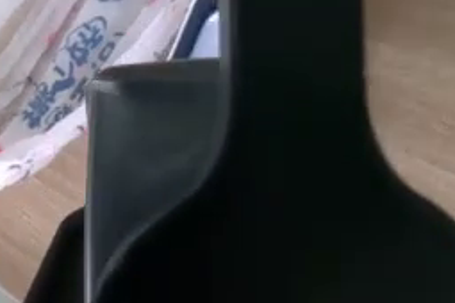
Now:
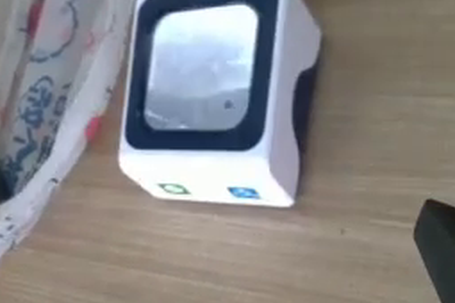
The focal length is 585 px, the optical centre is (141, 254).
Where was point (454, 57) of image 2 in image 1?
out of view
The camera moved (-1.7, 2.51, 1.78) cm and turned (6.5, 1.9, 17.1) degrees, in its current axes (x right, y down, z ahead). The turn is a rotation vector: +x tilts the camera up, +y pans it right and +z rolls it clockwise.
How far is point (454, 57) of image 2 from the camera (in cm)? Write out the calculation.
Same point in image 1: out of view, so can't triangulate
Depth ≈ 31.4 cm
